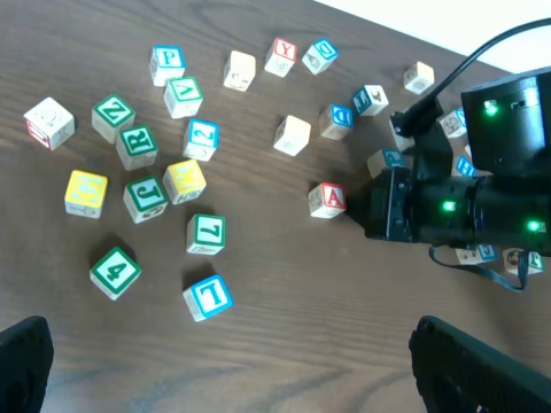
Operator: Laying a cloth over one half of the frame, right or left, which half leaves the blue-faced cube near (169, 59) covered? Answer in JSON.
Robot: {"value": "left"}
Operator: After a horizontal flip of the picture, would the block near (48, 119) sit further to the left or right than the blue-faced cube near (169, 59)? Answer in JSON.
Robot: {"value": "right"}
